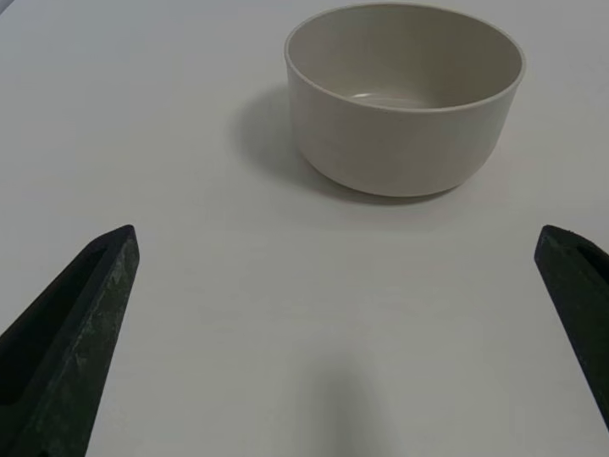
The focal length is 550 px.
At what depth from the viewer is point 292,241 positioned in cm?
25.1

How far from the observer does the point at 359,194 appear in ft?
0.904

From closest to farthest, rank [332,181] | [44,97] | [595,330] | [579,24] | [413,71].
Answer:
[595,330] < [332,181] < [413,71] < [44,97] < [579,24]

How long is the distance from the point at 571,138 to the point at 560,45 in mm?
123

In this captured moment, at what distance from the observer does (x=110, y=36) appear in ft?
1.345

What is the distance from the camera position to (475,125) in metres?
0.244

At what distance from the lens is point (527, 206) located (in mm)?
269

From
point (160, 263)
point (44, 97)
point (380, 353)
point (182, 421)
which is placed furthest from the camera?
point (44, 97)

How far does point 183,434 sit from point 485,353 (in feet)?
0.377

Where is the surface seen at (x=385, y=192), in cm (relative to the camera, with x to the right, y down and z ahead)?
(3.9, -1.7, 26.4)

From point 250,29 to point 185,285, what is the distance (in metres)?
0.255

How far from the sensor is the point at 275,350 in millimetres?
207

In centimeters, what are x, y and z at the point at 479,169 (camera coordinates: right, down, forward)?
(9.2, -3.0, 29.0)

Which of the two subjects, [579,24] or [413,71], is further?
[579,24]

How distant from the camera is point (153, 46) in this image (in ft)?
1.305

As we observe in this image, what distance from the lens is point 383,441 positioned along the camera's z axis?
0.181 m

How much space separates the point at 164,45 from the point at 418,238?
25.2 cm

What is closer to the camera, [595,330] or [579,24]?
[595,330]

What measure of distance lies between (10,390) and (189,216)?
0.189 m

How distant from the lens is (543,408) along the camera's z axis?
190 millimetres

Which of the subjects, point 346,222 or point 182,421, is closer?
point 182,421

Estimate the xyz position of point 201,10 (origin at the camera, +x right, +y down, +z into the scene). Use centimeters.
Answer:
(-8.3, -17.5, 44.5)

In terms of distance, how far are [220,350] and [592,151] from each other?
0.230 meters
